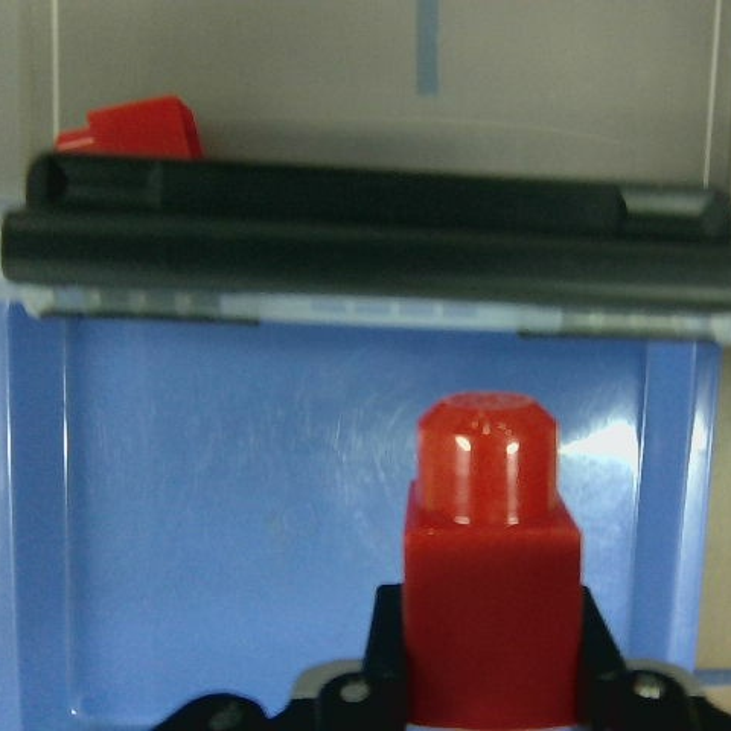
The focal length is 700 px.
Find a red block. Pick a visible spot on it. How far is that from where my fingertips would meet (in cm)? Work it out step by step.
Where the fingertips would meet: pixel (489, 621), depth ≈ 16.0 cm
Red block: pixel (494, 600), depth ≈ 12.8 cm
Ahead = object depth − fingertip depth = 12.8 − 16.0 = -3.2 cm
Right of the fingertips ≈ -0.2 cm
Down from the fingertips ≈ -1.6 cm
Straight-line distance = √(ahead² + right² + down²) = √((-3.2)² + (-0.2)² + (-1.6)²) = 3.6 cm
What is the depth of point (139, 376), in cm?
33.8
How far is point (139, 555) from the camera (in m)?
0.347
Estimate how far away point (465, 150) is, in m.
0.335
